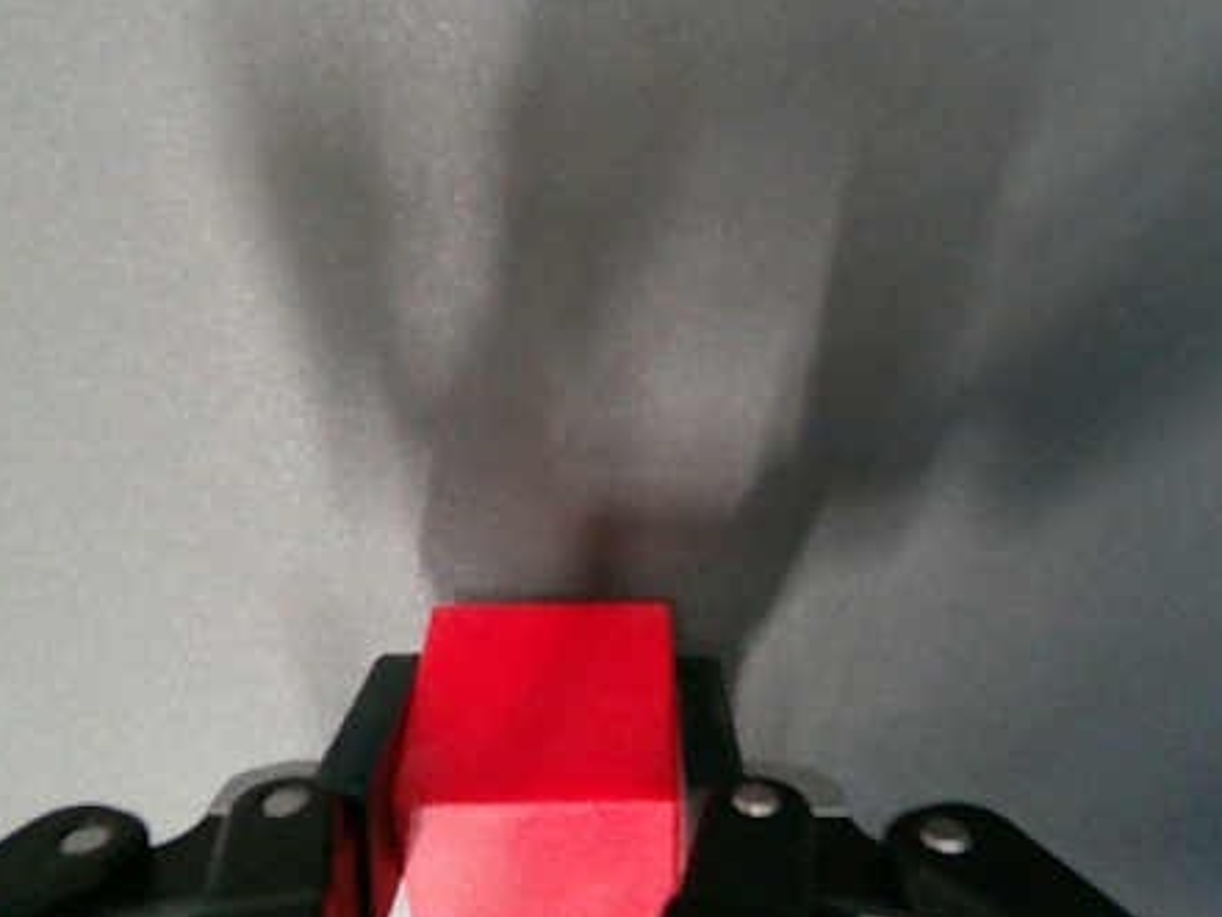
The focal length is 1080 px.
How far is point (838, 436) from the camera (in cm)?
14.5
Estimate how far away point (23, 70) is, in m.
0.125
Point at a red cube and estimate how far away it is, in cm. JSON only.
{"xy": [541, 788], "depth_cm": 13.1}
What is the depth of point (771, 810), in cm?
11.5
